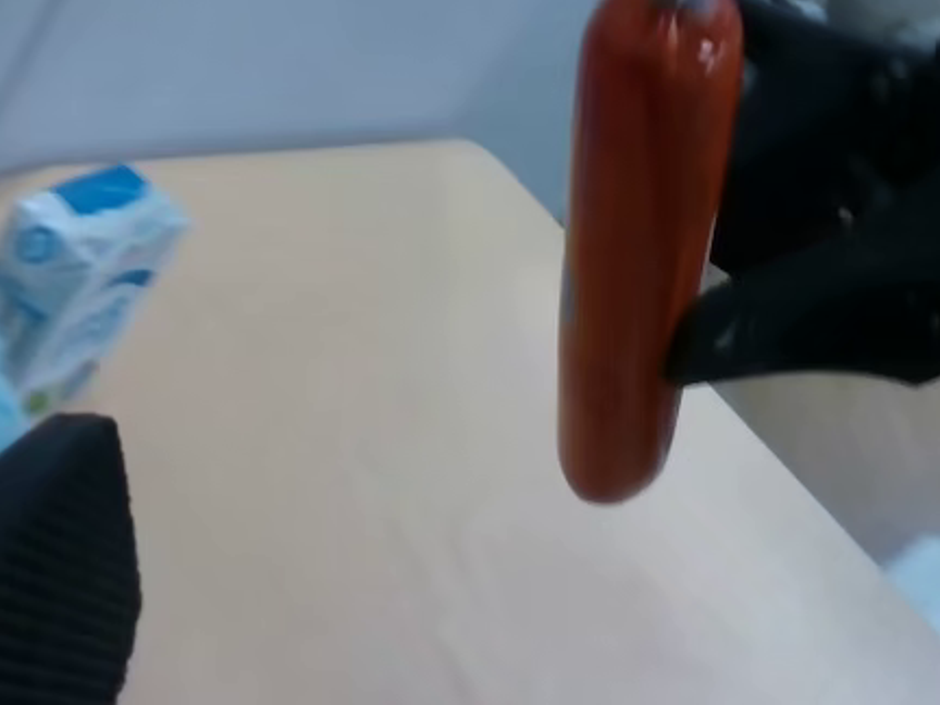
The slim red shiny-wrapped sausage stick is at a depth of 7 inches.
